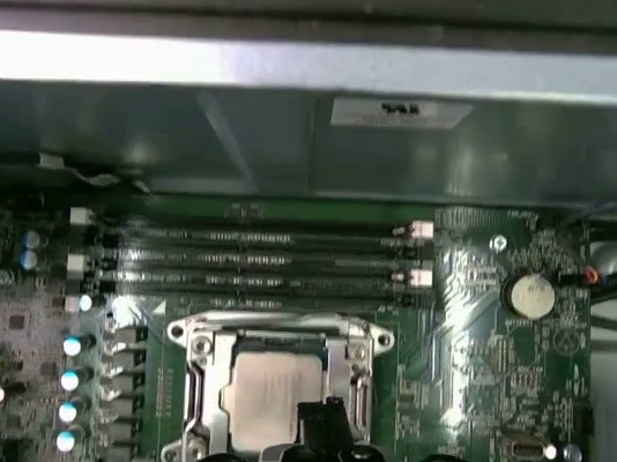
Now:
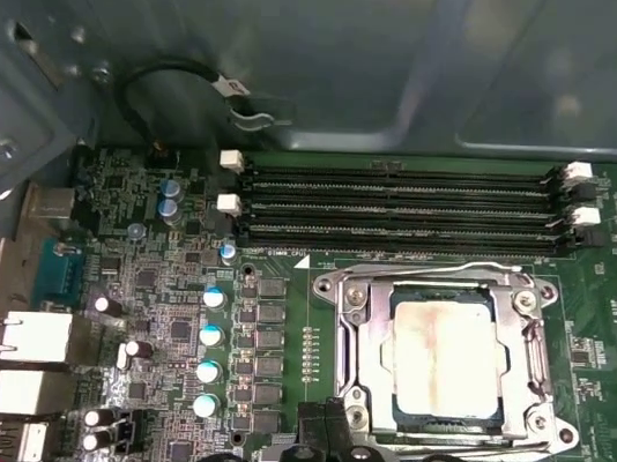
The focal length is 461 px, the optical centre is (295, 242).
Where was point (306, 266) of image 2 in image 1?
[163, 311]
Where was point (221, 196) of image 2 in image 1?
[70, 257]
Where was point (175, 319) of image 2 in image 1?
[44, 359]
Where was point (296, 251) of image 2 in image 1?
[154, 296]
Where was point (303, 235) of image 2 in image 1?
[159, 283]
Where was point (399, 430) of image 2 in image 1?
hidden
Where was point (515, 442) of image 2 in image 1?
out of view
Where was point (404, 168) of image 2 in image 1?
[262, 213]
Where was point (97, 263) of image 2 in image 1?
out of view
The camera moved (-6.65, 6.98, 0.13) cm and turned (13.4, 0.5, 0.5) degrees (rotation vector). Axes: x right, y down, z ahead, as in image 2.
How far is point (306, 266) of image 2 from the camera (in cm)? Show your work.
In image 1: (163, 311)
Lens distortion: small
Without the rotation = (163, 311) rotated by (-13.4, -0.5, -0.5) degrees = (151, 429)
Shift in y = 429 - 266 = 163 px
Pixels from centre = 429 - 242 = 187 px
Depth = (focal length · move down - pixels from centre · move ahead) / shift = (461 · 6.98 - 187 · 0.13) / 163 = (3217.78 - 24.31) / 163 = 3193.47 / 163 = 19.6 cm
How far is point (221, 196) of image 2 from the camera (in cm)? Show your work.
In image 1: (70, 257)
Lens distortion: small
Without the rotation = (70, 257) rotated by (-13.4, -0.5, -0.5) degrees = (57, 370)
Shift in y = 370 - 196 = 174 px
Pixels from centre = 370 - 242 = 128 px
Depth = (focal length · move down - pixels from centre · move ahead) / shift = (461 · 6.98 - 128 · 0.13) / 174 = (3217.78 - 16.64) / 174 = 3201.14 / 174 = 18.4 cm
